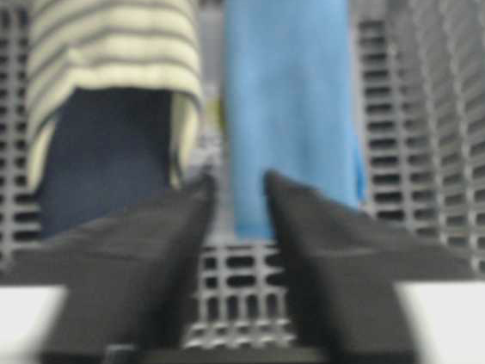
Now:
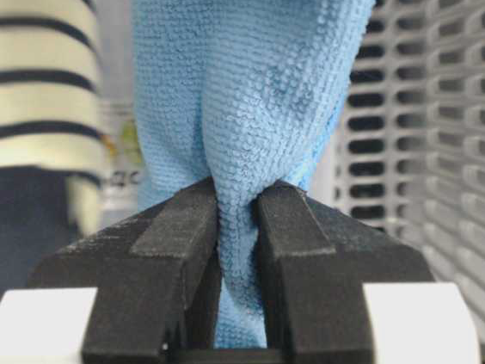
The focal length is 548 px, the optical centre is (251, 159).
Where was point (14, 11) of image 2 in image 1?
[158, 0]
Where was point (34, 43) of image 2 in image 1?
[169, 19]
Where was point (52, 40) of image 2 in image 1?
[178, 19]
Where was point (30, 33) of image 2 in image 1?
[166, 13]
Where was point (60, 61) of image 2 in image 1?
[183, 32]
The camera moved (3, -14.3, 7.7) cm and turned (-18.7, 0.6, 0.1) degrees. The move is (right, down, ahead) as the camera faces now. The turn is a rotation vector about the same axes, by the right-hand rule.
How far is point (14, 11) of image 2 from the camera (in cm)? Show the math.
In image 1: (158, 0)
Lens distortion: small
Without the rotation = (158, 0) rotated by (18.7, -0.6, -0.1) degrees = (135, -223)
Disparity in y = -223 - 11 = -234 px
Pixels from centre = -223 - 159 = -382 px
Depth = (focal length · move down - pixels from centre · move ahead) / disparity = (548 · (-14.3) - (-382) · 7.7) / (-234) = (-7836.4 - (-2941.4)) / (-234) = -4895 / (-234) = 20.9 cm
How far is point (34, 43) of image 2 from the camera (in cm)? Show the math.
In image 1: (169, 19)
Lens distortion: small
Without the rotation = (169, 19) rotated by (18.7, -0.6, -0.1) degrees = (149, -198)
Disparity in y = -198 - 43 = -241 px
Pixels from centre = -198 - 159 = -357 px
Depth = (focal length · move down - pixels from centre · move ahead) / disparity = (548 · (-14.3) - (-357) · 7.7) / (-241) = (-7836.4 - (-2748.9)) / (-241) = -5087.5 / (-241) = 21.1 cm
